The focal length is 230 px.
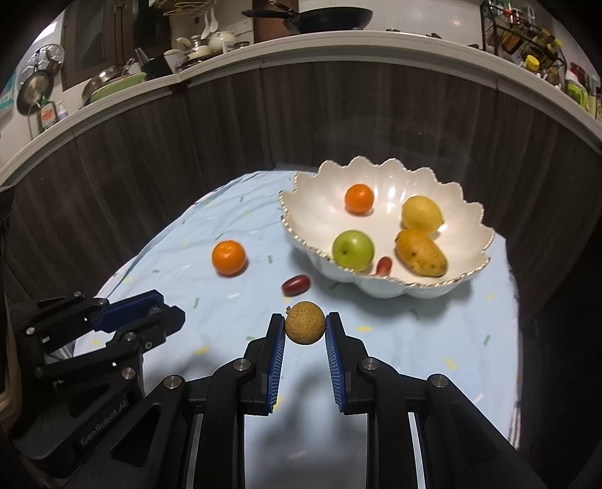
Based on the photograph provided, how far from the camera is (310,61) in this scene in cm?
41.2

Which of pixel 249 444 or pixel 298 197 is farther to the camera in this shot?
pixel 298 197

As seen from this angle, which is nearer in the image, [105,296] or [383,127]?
[105,296]

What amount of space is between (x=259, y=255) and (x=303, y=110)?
1.450ft

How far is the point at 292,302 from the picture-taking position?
25.4 cm

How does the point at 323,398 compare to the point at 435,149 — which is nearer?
the point at 323,398

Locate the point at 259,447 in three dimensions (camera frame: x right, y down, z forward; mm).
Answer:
(-37, 155, 142)

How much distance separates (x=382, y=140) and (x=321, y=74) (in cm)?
22.4

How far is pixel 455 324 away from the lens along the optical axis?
0.21 m

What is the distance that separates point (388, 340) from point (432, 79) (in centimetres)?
50.9

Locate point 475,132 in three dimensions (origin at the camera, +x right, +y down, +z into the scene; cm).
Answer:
(37.6, -27.7, 34.7)

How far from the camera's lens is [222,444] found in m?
0.04

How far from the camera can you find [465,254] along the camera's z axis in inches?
9.69

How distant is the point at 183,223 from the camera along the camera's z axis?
370 mm

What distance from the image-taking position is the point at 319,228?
0.33m

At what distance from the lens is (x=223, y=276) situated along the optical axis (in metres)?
0.28

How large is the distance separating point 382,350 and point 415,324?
0.05 metres

